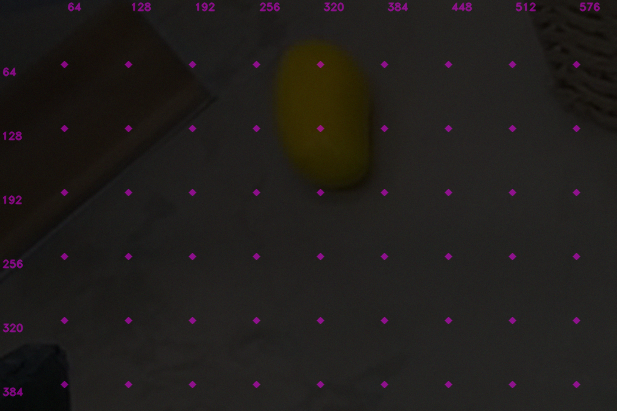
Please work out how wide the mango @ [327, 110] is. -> 0.07m
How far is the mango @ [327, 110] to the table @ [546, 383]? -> 0.23m
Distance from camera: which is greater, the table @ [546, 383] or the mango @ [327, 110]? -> the mango
